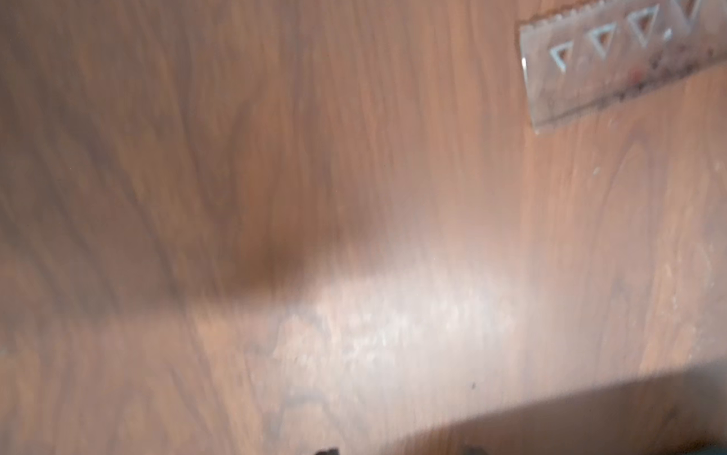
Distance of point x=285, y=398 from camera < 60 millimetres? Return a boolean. False
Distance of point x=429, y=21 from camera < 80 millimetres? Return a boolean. False
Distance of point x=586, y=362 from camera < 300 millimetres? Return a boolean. True
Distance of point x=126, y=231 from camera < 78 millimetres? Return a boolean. False
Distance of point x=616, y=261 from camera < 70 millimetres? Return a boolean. False
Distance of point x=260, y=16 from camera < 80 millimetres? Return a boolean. False
